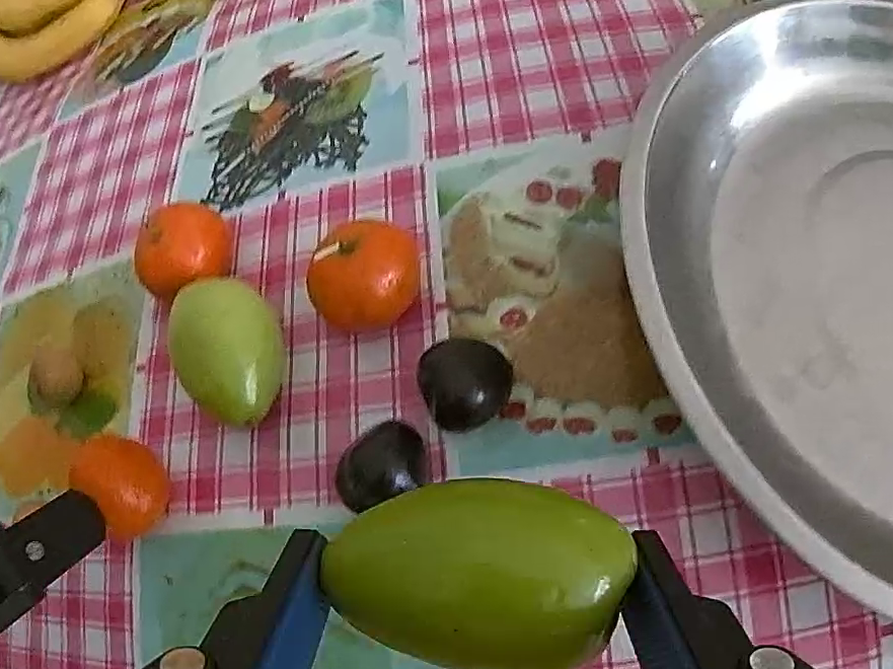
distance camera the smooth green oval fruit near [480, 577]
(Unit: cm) approx. 9.4 cm
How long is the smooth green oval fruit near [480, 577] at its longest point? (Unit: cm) approx. 4.8 cm
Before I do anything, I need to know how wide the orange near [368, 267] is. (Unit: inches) approx. 1.4 in
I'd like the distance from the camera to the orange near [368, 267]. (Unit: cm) approx. 18.1 cm
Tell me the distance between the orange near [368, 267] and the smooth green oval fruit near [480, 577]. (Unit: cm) approx. 11.3 cm
